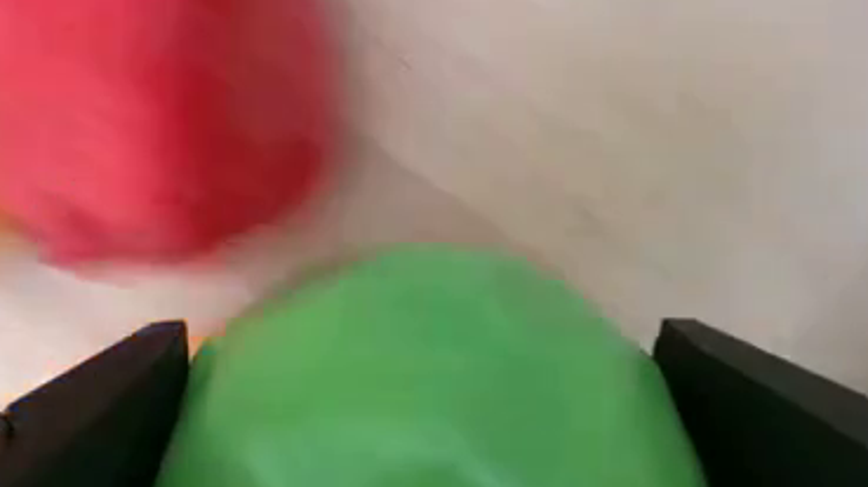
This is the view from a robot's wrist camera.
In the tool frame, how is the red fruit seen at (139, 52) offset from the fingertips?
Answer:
4.7 cm to the left; 3.5 cm up; 4.3 cm forward
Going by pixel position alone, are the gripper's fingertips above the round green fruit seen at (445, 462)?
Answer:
yes
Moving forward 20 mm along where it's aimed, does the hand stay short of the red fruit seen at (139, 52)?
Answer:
yes
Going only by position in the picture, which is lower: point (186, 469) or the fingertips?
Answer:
point (186, 469)
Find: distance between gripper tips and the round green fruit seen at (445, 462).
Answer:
around 3.5 cm
